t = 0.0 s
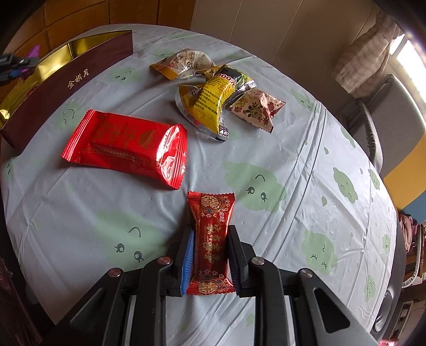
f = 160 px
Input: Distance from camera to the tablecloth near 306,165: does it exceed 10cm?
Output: yes
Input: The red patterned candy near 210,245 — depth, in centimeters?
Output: 10.7cm
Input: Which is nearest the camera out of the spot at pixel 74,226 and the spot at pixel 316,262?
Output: the spot at pixel 74,226
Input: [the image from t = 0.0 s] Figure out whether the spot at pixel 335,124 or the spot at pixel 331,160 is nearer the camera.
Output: the spot at pixel 331,160
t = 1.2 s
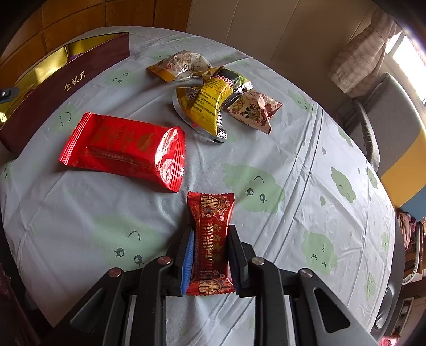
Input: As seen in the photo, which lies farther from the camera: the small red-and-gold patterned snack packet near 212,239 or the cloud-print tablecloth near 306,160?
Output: the cloud-print tablecloth
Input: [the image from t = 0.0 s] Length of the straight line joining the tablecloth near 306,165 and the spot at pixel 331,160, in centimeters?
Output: 6.7cm
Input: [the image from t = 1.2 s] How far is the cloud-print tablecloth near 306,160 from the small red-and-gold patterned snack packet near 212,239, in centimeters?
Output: 15.8cm
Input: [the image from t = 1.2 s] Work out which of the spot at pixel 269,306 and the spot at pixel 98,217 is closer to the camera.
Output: the spot at pixel 269,306
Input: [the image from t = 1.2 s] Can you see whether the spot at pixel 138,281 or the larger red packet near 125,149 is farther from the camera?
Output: the larger red packet near 125,149
